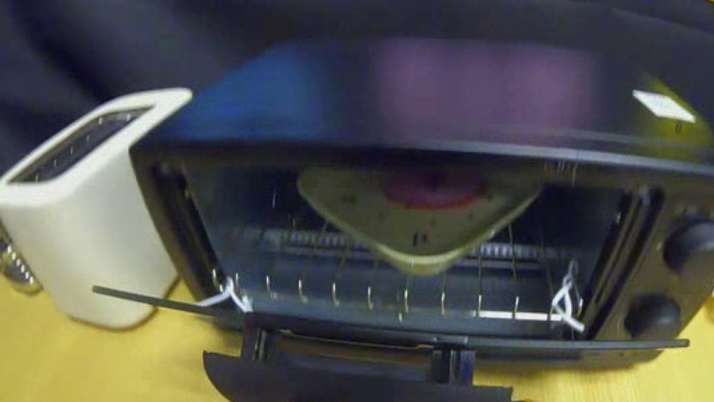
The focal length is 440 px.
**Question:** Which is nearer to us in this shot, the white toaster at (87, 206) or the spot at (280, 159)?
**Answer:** Of the white toaster at (87, 206) and the spot at (280, 159), the shallower in depth is the spot at (280, 159).

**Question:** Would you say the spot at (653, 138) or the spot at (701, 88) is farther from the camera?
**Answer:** As for the spot at (653, 138) and the spot at (701, 88), the farther away is the spot at (701, 88).

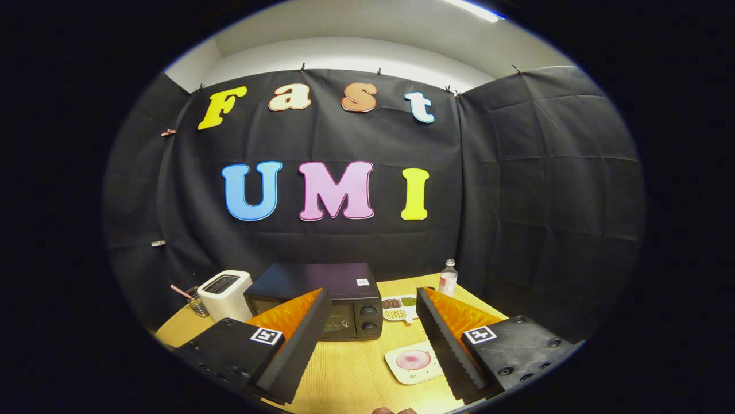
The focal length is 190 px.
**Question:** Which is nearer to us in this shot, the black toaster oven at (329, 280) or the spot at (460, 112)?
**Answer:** Of the black toaster oven at (329, 280) and the spot at (460, 112), the shallower in depth is the black toaster oven at (329, 280).

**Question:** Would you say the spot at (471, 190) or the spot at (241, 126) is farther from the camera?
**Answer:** As for the spot at (471, 190) and the spot at (241, 126), the farther away is the spot at (471, 190).

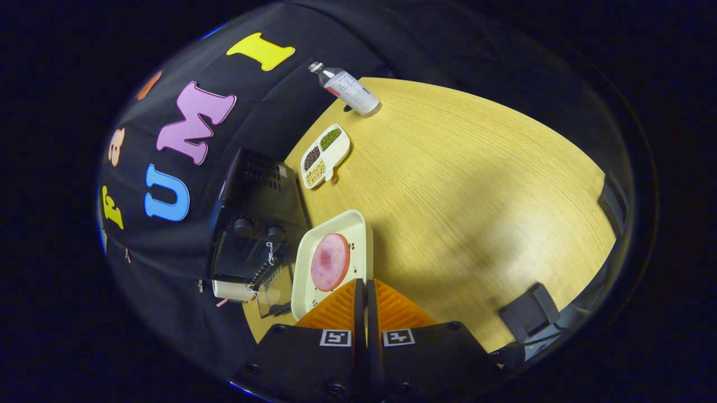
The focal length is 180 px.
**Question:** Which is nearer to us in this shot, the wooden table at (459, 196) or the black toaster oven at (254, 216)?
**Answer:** Of the wooden table at (459, 196) and the black toaster oven at (254, 216), the shallower in depth is the wooden table.

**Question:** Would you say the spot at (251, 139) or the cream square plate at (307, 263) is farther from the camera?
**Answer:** As for the spot at (251, 139) and the cream square plate at (307, 263), the farther away is the spot at (251, 139).

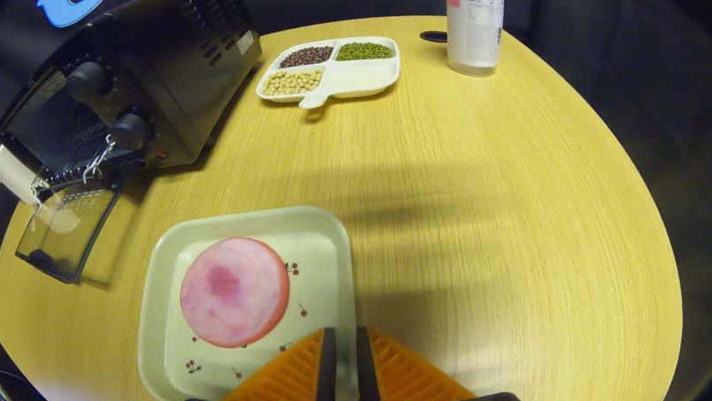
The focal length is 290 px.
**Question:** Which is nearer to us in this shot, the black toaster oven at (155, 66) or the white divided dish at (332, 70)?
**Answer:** Of the black toaster oven at (155, 66) and the white divided dish at (332, 70), the shallower in depth is the black toaster oven.

